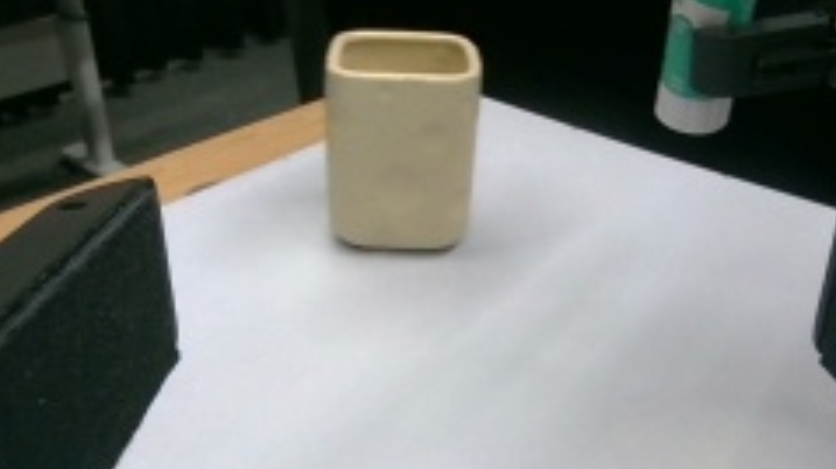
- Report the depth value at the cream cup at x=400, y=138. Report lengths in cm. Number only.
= 39.9
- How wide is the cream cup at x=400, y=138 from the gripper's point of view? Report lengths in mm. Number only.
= 78
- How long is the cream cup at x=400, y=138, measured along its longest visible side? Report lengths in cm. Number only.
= 12.9
